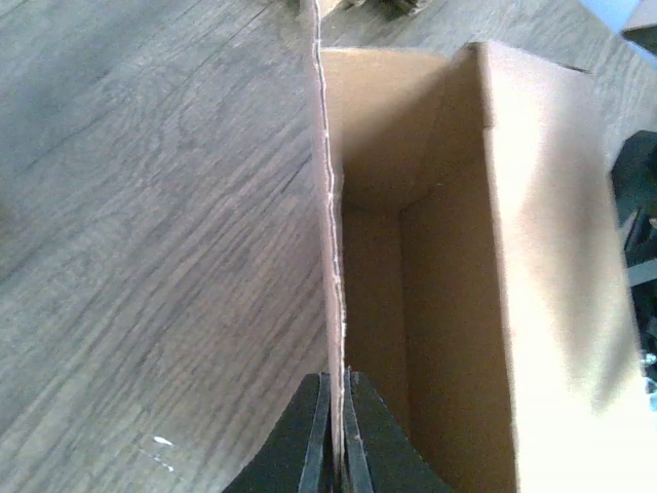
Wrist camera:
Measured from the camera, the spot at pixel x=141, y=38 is 0.31 m away.
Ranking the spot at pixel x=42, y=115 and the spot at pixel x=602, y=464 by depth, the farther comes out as the spot at pixel x=42, y=115.
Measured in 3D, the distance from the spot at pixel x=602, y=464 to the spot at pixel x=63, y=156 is 0.34 m.
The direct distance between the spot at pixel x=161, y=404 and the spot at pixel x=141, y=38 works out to 0.27 m.
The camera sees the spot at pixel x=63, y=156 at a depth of 0.28 m.
